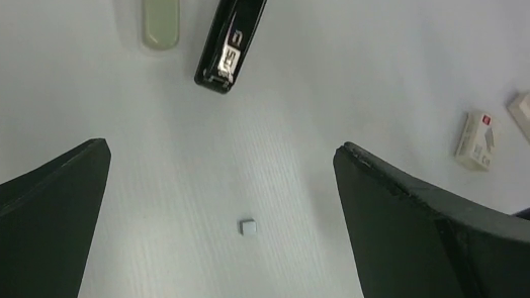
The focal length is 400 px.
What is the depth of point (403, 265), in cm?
9.3
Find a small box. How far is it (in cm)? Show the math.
Position in the image: (475, 152)
Opposite edges: (470, 169), (487, 113)
Size in pixels = sqrt((487 - 470)**2 + (169 - 113)**2) = 59 px
True size ~ 5.9 cm
Distance from the camera = focal length * true size / size in pixels = 400 * 5.9 / 59 = 40.0 cm
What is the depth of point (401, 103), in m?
0.388
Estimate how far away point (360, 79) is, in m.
0.379
